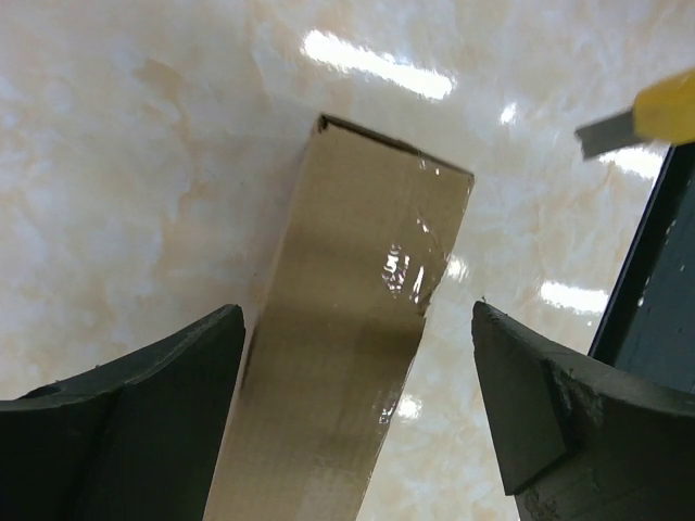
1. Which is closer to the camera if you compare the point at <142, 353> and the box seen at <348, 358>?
The point at <142, 353>
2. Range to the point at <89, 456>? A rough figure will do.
Approx. 0.07 meters
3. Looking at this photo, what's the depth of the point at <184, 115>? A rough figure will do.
Approx. 0.20 meters
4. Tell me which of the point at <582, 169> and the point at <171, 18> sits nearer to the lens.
The point at <171, 18>
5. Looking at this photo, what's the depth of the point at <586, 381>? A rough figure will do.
Approx. 0.08 meters
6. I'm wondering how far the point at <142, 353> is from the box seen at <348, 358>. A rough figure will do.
Approx. 0.06 meters
